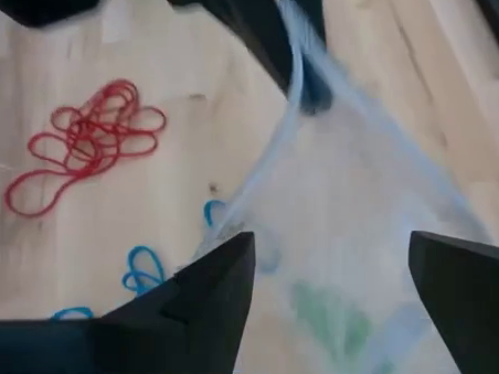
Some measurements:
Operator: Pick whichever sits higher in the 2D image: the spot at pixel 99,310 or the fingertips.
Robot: The fingertips.
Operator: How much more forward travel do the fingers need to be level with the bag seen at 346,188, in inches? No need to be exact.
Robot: About 8 inches.
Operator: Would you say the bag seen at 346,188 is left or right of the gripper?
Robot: Right.
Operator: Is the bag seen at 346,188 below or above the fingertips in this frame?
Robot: Above.
